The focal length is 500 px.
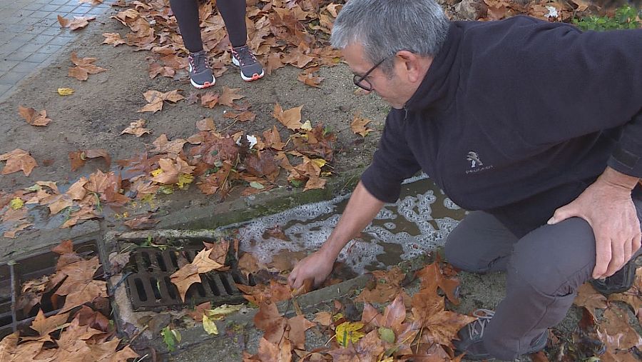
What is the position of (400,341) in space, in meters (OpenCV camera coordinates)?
(0.29, 0.58, 1.79)

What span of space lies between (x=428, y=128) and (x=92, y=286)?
147cm

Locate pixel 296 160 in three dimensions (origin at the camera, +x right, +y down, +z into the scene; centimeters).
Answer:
(-14, -12, 280)

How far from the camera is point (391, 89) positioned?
1578mm

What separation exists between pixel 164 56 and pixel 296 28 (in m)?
1.07

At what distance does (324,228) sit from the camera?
263 centimetres

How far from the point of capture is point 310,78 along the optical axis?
138 inches

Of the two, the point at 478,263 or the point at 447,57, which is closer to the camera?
the point at 447,57

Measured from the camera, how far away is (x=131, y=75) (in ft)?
12.0

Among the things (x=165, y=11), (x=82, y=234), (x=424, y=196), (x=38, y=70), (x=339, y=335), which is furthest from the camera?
(x=165, y=11)

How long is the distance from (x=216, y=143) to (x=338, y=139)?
71cm

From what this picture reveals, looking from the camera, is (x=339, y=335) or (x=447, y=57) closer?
(x=447, y=57)

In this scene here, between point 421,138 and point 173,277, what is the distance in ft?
3.94

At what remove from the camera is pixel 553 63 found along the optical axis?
4.35ft

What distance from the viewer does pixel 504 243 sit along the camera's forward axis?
2.05m

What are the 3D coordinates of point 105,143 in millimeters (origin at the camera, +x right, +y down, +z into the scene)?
(-1290, -222, 2980)

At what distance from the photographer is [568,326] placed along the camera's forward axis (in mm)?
1925

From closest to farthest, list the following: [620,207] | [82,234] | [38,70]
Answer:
[620,207] < [82,234] < [38,70]

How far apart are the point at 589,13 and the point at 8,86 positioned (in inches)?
179

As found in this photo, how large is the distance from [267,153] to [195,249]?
665 millimetres

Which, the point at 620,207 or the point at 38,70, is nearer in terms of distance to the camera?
the point at 620,207

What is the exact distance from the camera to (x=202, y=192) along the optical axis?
261 centimetres

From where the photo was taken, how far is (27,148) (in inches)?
116
